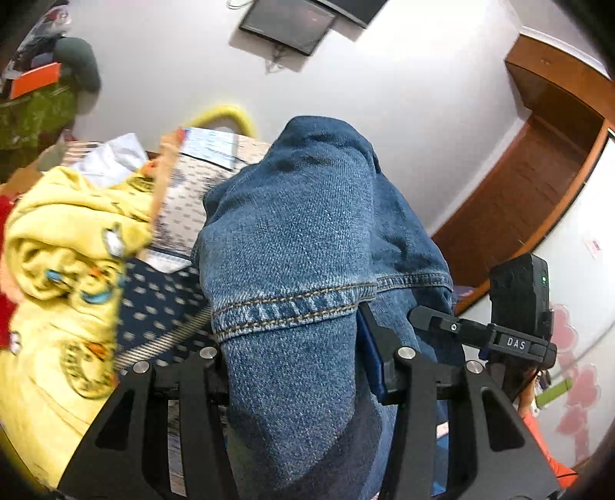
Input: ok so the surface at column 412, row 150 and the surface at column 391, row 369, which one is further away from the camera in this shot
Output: the surface at column 412, row 150
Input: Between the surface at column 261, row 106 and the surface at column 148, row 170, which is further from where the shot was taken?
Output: the surface at column 261, row 106
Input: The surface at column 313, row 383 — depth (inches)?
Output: about 2.9 inches
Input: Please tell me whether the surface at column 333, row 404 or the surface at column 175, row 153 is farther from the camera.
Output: the surface at column 175, row 153
